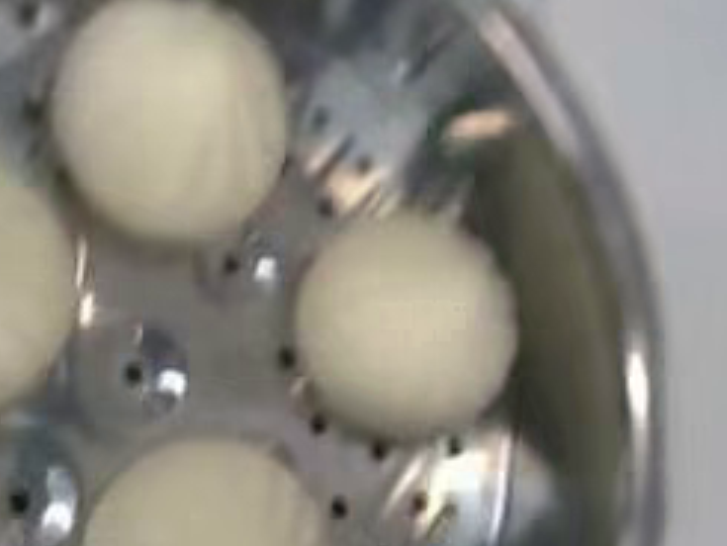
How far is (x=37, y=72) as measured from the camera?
0.32 m

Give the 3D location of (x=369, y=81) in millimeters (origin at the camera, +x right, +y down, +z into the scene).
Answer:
(1, -66, 354)

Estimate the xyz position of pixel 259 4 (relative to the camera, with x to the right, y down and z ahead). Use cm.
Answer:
(-3.7, -9.2, 34.8)

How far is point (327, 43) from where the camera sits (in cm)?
35.3

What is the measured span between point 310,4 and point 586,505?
0.19 meters

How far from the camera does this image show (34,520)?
0.27 metres

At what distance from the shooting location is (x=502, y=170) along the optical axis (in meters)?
0.34

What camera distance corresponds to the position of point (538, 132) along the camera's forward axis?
1.090 feet

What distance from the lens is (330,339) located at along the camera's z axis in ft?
1.00

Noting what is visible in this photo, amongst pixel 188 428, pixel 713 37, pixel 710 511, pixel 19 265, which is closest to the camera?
pixel 19 265

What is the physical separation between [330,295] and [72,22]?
0.13 m

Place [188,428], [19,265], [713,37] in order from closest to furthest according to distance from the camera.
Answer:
1. [19,265]
2. [188,428]
3. [713,37]

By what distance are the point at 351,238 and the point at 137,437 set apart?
0.09 meters

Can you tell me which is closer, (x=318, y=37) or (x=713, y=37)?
(x=318, y=37)

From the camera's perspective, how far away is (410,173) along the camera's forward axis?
35.4cm

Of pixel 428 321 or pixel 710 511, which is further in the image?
pixel 710 511

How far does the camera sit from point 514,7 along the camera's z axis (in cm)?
32.5

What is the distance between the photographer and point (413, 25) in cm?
33.3

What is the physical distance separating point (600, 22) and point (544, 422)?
364mm

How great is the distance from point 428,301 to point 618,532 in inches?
3.63

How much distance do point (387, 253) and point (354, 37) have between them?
83 millimetres

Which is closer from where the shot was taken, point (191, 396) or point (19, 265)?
point (19, 265)

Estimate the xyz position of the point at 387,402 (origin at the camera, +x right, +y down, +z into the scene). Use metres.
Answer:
(0.007, 0.041, 0.305)
